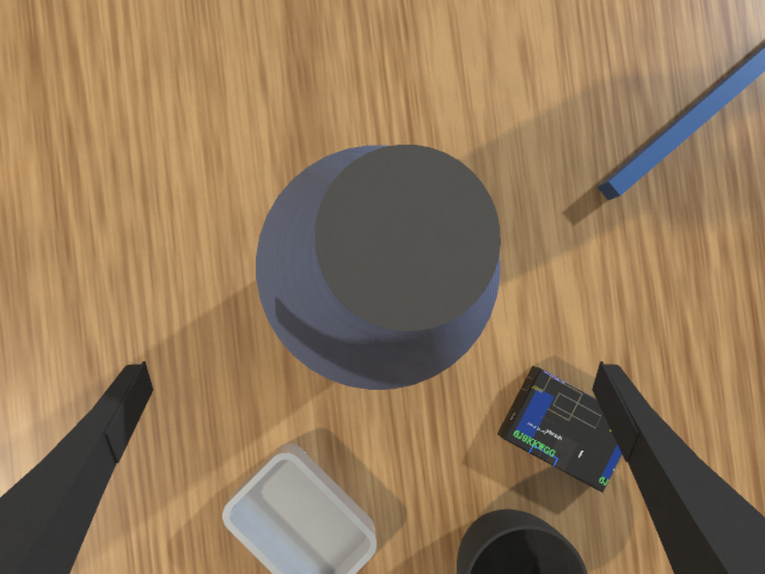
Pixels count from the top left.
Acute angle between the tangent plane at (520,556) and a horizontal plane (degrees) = 0°
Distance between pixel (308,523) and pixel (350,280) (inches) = 9 inches
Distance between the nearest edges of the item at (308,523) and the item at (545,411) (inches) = 3 inches
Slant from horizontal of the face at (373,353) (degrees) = 64°
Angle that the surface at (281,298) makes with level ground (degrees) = 64°
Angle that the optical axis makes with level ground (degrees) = 85°
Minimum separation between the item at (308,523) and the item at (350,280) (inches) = 2 inches
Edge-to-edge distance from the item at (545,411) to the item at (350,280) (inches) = 3 inches
